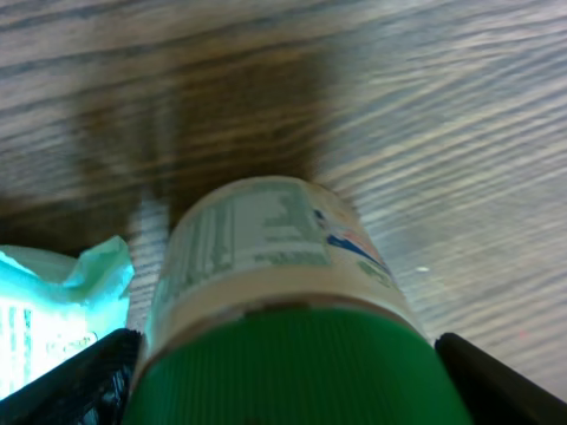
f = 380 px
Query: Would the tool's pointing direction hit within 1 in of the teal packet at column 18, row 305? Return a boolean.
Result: false
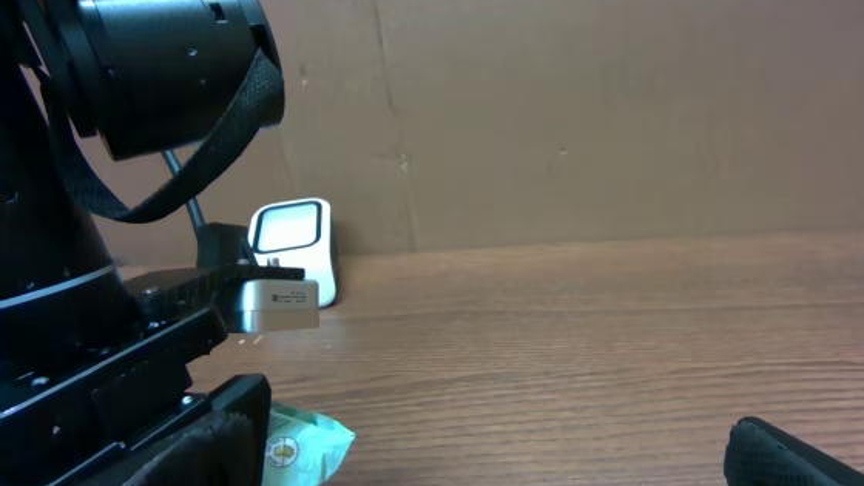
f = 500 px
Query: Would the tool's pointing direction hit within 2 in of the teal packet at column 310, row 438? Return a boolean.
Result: false
